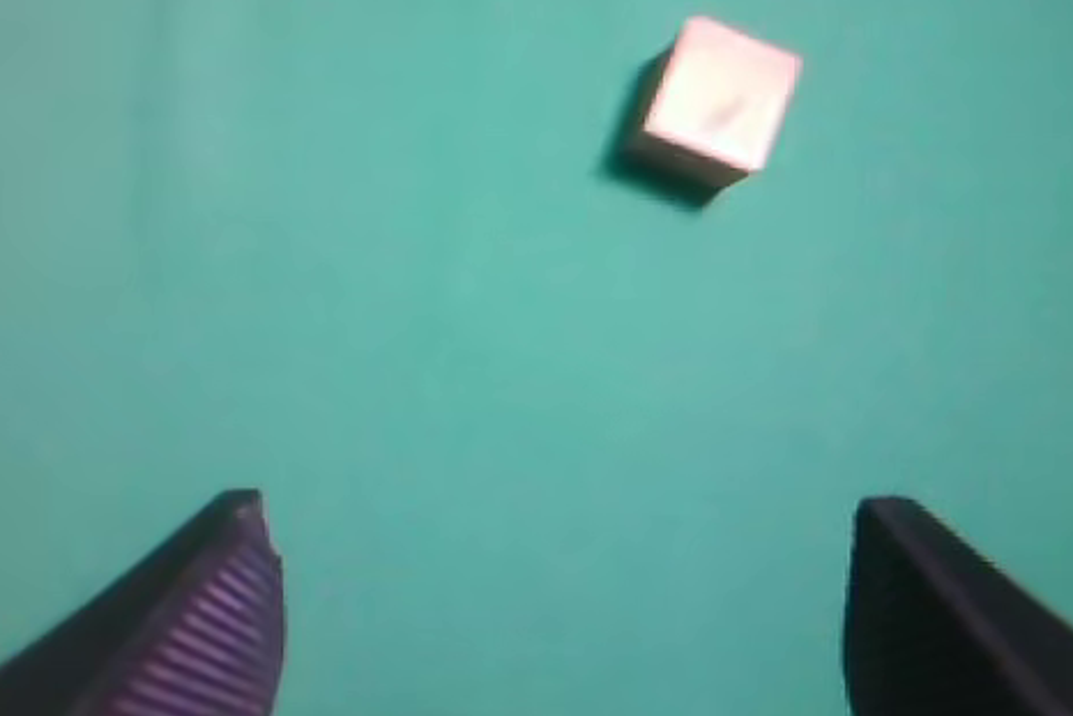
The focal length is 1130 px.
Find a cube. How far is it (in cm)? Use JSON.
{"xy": [710, 123], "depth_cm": 28.1}
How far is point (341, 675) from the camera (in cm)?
27.5
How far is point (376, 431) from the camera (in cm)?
28.4
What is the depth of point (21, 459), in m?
0.270
